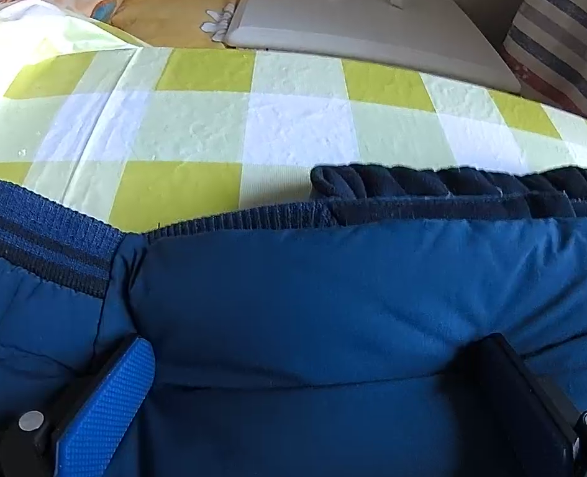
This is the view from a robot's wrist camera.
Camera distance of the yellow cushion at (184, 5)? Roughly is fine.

About 570 millimetres.

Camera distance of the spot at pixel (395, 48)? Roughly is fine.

About 548 millimetres.

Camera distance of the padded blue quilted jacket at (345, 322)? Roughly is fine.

About 97 millimetres.

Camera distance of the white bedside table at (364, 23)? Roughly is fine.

About 584 millimetres.

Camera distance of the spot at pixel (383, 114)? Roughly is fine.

About 207 millimetres.

